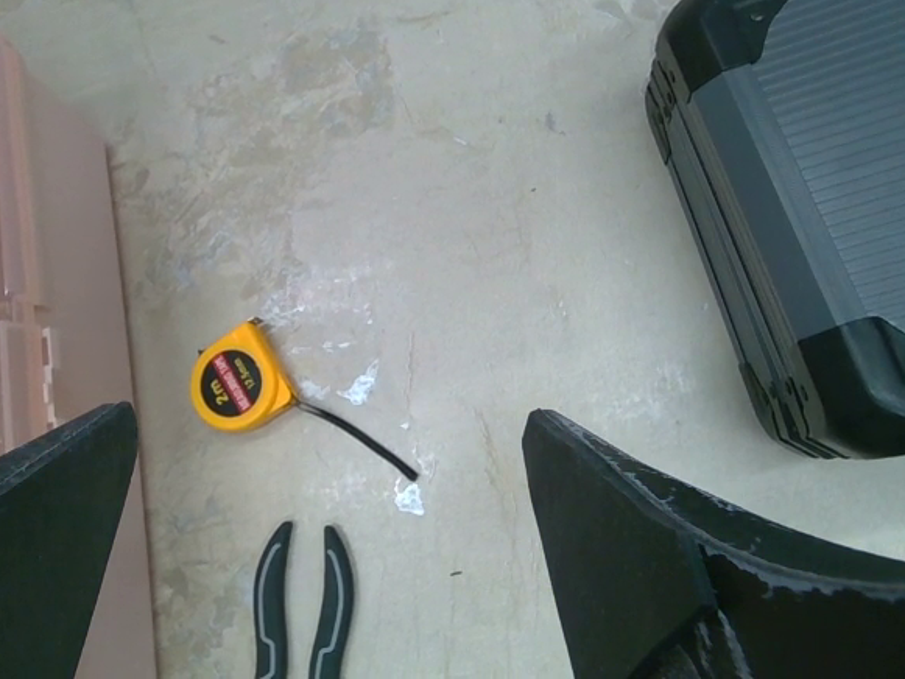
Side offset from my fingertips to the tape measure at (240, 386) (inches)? left: 2.5 in
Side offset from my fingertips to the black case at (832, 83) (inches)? right: 7.7 in
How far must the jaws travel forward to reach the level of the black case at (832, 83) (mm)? 165 mm
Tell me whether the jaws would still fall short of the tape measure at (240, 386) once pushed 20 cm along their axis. no
